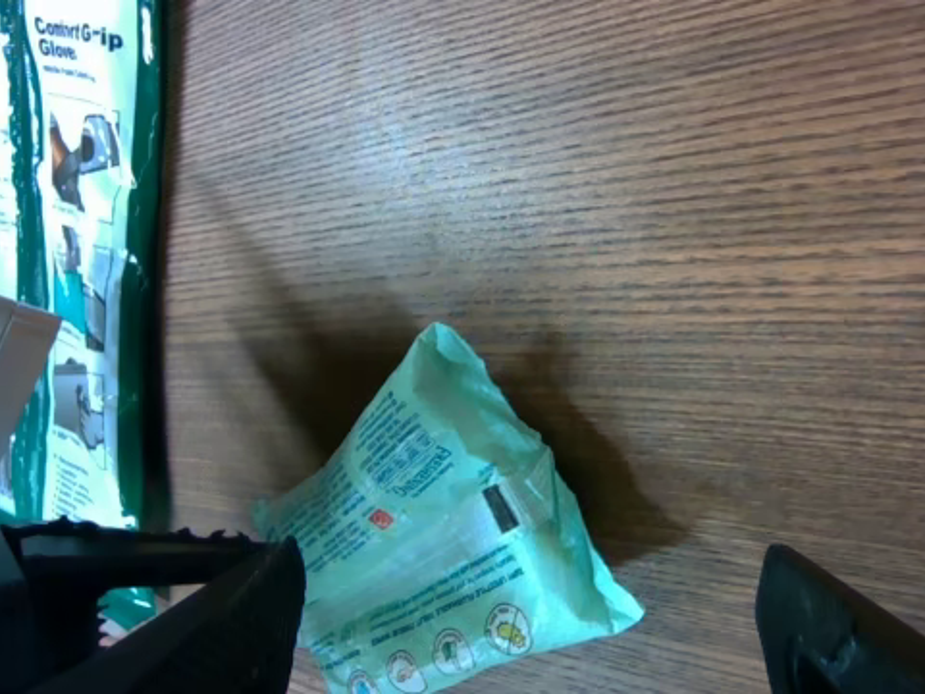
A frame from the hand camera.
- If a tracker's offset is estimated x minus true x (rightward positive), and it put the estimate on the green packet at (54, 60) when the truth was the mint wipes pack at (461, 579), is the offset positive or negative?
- Negative.
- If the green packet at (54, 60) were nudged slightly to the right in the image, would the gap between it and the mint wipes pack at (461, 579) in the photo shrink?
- Yes.
